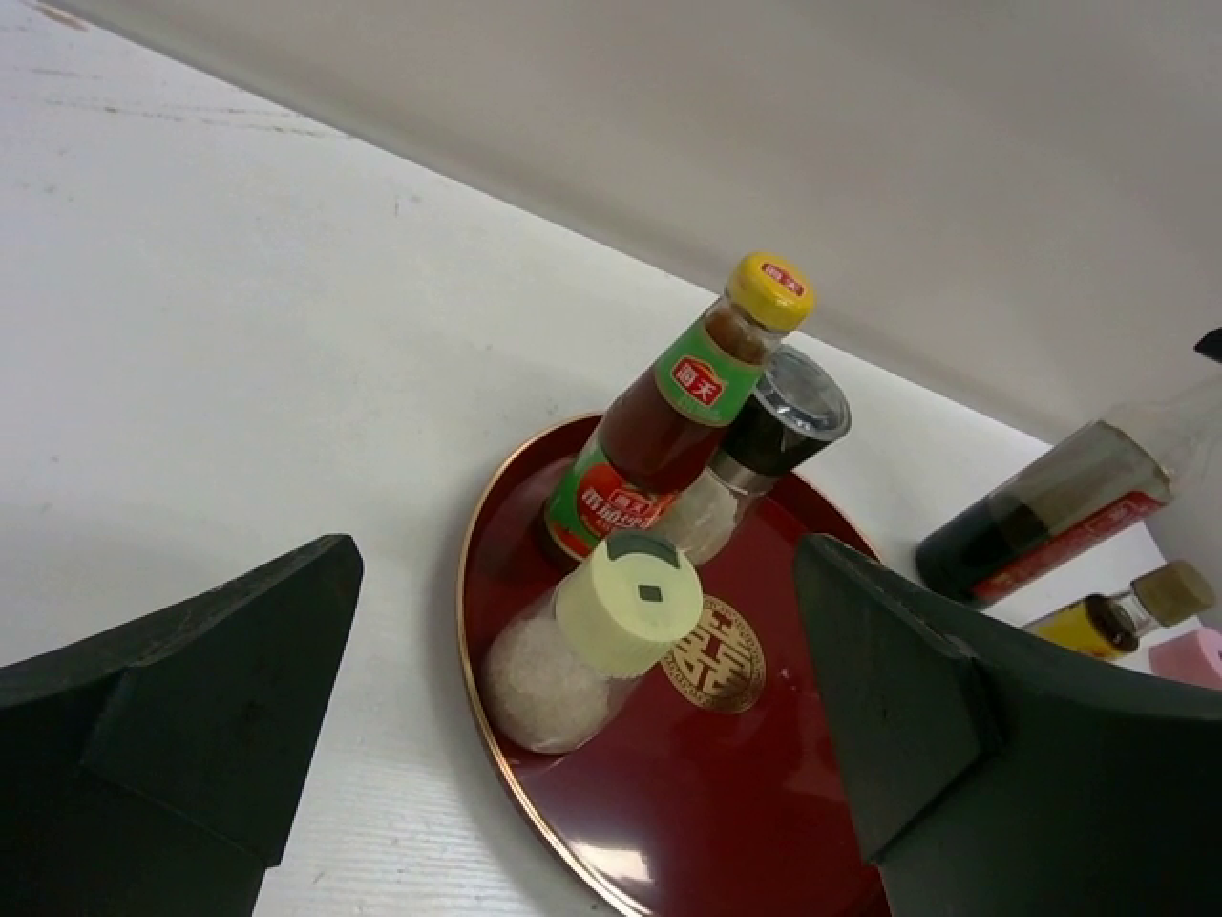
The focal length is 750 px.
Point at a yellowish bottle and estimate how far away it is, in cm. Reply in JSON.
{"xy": [1100, 625], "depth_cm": 41.0}
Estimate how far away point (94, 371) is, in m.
0.344
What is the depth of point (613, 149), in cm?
58.7
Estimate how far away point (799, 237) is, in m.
0.643
